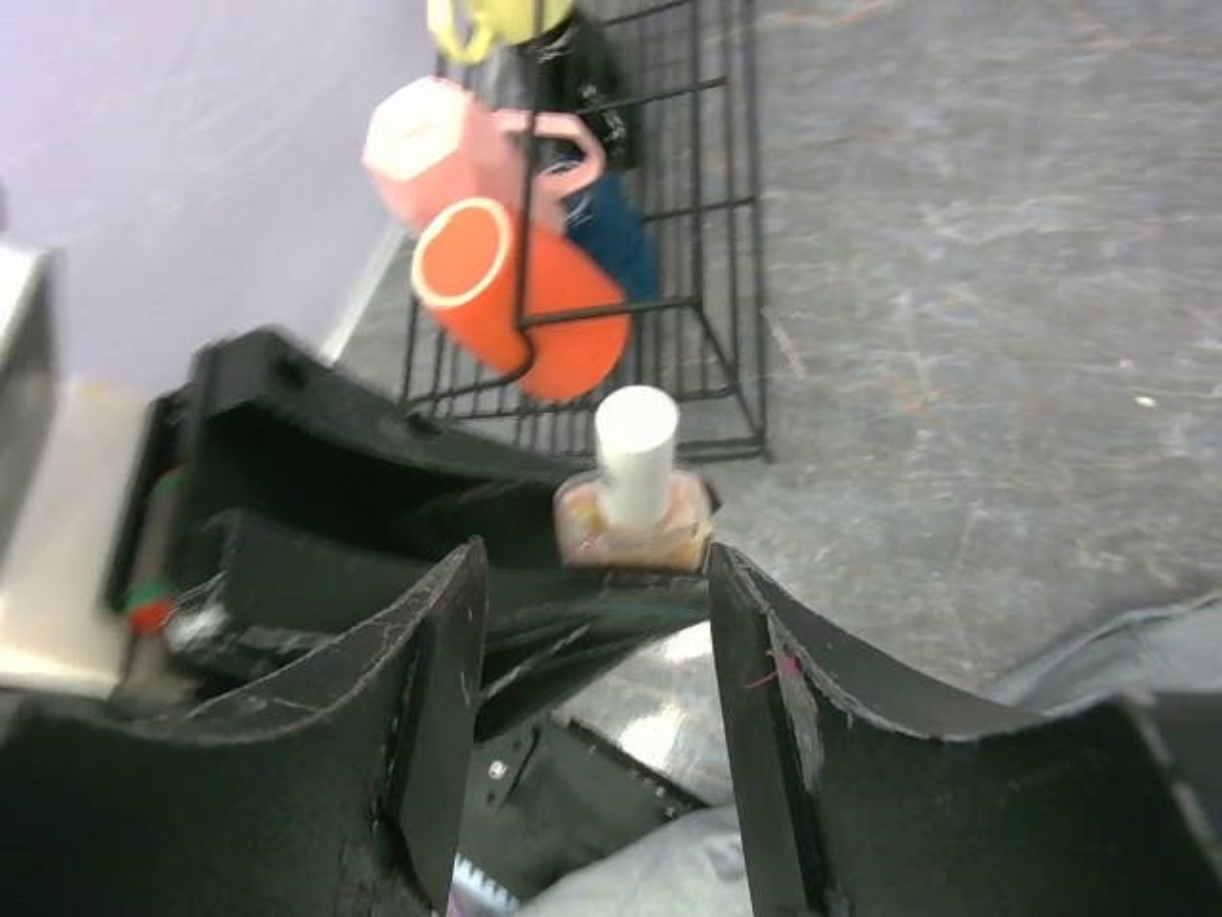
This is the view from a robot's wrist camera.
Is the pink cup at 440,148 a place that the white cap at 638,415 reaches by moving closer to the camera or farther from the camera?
Farther.
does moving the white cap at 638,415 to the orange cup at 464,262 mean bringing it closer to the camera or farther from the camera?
Farther.
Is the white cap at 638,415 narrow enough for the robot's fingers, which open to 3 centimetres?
Yes.
